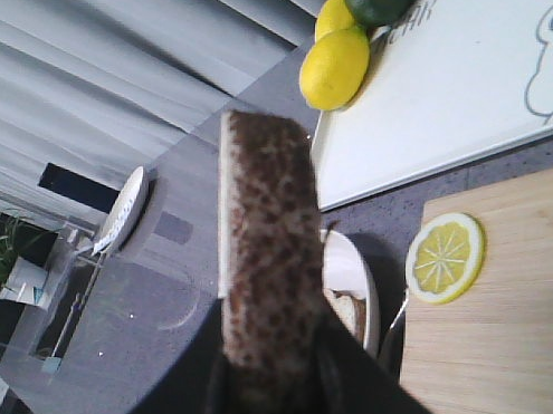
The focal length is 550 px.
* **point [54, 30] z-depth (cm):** 89.7
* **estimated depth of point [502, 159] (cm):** 35.8
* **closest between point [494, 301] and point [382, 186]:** point [494, 301]
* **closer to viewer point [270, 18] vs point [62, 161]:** point [270, 18]
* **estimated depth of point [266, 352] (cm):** 8.5
